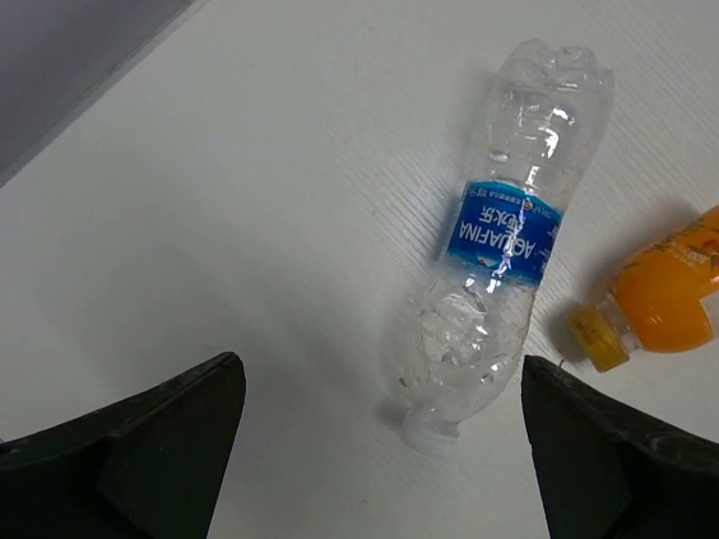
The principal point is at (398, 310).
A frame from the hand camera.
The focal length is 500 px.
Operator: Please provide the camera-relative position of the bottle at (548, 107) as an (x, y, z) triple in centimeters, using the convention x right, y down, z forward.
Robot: (7.7, -10.4, 25.5)
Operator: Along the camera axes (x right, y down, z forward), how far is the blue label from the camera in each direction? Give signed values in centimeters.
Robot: (5.4, -4.0, 25.1)
